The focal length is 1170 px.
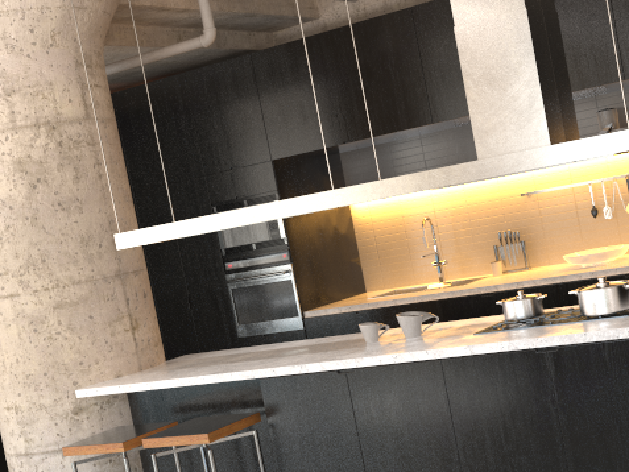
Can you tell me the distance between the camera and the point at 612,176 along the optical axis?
8788 mm

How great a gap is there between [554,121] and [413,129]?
3309 millimetres

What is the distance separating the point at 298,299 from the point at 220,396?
8.70ft

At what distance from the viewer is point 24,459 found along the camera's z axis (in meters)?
7.08

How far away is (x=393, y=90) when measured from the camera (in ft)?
28.2

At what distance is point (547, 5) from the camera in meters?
5.60

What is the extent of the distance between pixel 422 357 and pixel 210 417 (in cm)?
148

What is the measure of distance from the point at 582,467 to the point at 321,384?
1408 mm

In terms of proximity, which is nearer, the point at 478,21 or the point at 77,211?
the point at 478,21

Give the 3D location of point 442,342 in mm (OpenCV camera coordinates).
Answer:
(631, 523, 5719)

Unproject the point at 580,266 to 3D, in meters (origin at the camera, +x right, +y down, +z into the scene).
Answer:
(1.95, 0.23, 8.46)

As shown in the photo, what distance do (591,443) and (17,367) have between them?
354 cm

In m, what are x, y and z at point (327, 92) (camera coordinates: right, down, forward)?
(0.10, -1.08, 8.90)

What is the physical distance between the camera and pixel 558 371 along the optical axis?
5167 mm

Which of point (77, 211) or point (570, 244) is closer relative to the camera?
point (77, 211)

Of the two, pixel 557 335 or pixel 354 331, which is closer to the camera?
pixel 557 335

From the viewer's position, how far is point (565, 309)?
6074 mm

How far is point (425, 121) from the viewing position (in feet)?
27.8

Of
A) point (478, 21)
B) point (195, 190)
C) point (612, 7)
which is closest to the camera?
point (478, 21)

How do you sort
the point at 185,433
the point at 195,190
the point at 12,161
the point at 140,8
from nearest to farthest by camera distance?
the point at 185,433, the point at 12,161, the point at 140,8, the point at 195,190

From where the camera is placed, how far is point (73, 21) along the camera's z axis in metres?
7.10

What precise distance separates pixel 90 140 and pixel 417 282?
360 cm

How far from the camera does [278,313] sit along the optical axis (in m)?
9.40
